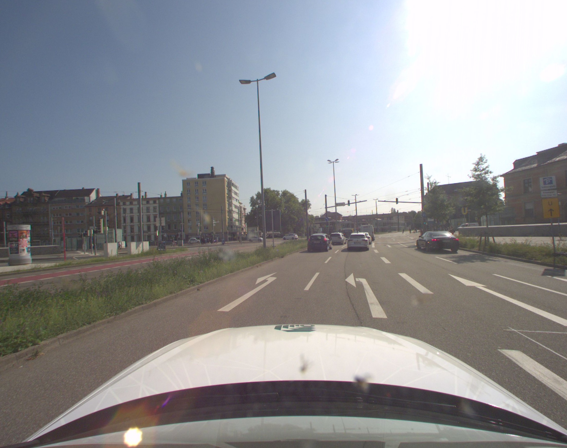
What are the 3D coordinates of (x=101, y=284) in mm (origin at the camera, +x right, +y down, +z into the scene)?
(-4249, 1399, 5865)

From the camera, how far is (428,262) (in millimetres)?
11329

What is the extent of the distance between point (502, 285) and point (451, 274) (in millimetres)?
1798

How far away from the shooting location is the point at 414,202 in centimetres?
3473

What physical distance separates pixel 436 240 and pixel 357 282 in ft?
39.1

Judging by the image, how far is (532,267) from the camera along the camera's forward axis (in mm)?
9253

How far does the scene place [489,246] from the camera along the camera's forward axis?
14417mm

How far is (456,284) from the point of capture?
21.9ft

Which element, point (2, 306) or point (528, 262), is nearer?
point (2, 306)

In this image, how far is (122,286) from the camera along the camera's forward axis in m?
5.11

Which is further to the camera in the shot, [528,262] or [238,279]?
[528,262]

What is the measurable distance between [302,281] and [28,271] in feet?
52.1

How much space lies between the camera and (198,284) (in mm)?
7157

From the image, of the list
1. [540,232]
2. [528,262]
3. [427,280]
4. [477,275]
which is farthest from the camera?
[540,232]

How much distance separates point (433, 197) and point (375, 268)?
21.8 m

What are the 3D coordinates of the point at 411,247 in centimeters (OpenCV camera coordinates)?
(1118, 204, 2095)

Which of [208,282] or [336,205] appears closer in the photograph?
[208,282]

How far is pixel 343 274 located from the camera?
8.91 meters

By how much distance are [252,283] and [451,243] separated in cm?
1443

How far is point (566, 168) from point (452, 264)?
4570 centimetres

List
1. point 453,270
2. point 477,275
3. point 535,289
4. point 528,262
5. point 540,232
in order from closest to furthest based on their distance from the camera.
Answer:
1. point 535,289
2. point 477,275
3. point 453,270
4. point 528,262
5. point 540,232

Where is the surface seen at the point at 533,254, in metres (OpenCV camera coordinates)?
(11.36, 1.39, 10.75)

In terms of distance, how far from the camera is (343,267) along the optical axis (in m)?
10.5
